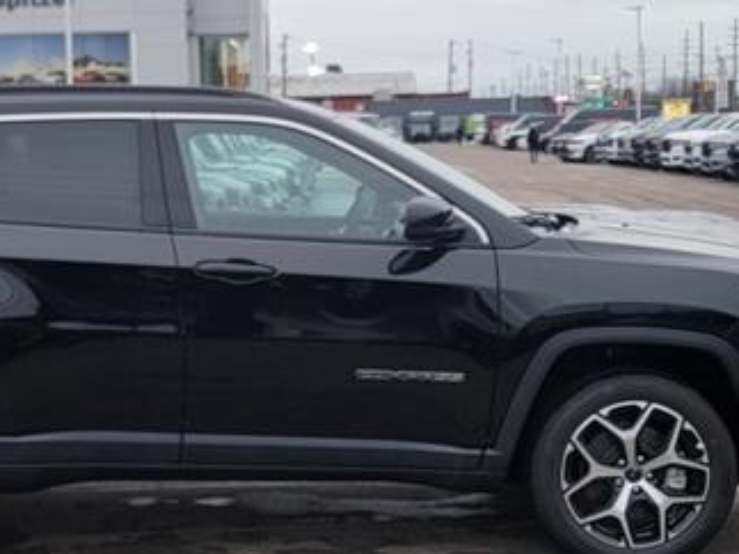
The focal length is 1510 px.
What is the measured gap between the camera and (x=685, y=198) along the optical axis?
32.4m

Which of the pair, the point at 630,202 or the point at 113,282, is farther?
the point at 630,202

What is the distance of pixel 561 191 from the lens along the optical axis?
115 feet

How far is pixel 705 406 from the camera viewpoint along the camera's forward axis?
5.94m

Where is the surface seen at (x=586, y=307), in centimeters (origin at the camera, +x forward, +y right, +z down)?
(584, 82, 12)

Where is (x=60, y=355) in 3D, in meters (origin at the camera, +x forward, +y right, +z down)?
(5.74, -1.19, 0.30)

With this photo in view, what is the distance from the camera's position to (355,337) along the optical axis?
5.77 m

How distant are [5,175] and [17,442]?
1060 millimetres

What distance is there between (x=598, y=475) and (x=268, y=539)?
146cm

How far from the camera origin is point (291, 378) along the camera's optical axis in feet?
18.9

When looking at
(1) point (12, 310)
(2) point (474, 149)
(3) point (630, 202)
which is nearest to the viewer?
(1) point (12, 310)

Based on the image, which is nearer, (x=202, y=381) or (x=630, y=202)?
(x=202, y=381)

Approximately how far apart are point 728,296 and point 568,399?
0.72 metres

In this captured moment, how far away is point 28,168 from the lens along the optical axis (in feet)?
19.4

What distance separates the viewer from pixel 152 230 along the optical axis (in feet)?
19.1

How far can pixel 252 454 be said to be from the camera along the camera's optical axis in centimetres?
581

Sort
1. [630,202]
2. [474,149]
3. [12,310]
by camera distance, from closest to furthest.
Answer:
[12,310] < [630,202] < [474,149]

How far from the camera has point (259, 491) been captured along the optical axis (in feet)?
23.9

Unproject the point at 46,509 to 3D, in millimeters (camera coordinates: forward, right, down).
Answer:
(6971, -1515, 1093)

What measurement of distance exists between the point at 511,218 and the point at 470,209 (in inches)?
7.6

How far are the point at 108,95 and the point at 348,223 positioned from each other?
3.70 ft

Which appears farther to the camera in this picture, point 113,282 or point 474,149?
point 474,149

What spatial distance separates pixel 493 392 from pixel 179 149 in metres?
1.55
